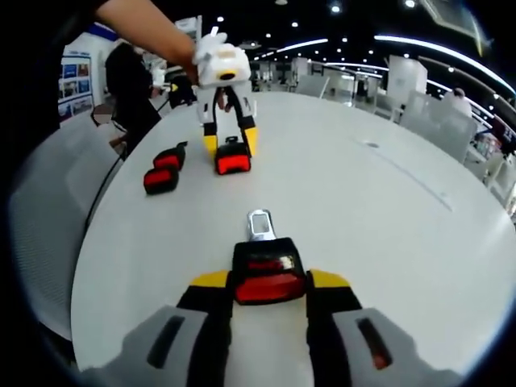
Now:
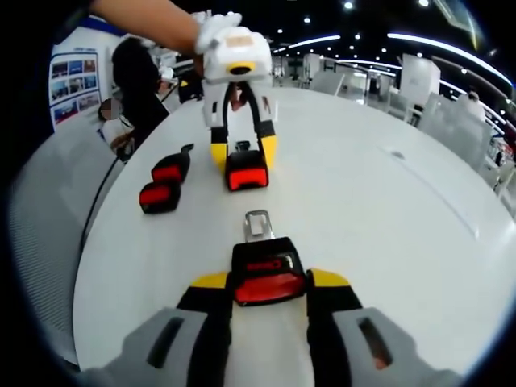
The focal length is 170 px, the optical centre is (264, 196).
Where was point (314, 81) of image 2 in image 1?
[300, 84]
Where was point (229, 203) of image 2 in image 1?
[219, 185]
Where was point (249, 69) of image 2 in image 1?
[234, 75]
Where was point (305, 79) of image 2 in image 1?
[292, 83]
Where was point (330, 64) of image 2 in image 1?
[317, 67]
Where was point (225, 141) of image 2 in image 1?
[215, 134]
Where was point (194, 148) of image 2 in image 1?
[189, 143]
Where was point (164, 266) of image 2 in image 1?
[165, 231]
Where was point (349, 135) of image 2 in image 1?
[327, 130]
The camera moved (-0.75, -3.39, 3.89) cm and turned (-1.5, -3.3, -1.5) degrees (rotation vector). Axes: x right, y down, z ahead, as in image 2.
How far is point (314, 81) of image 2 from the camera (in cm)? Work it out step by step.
Same point in image 1: (300, 84)
Lens distortion: too large to triangulate
Depth ~ 143.7 cm
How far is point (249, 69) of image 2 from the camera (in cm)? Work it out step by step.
Same point in image 1: (234, 75)
Lens distortion: too large to triangulate
Depth ~ 14.0 cm
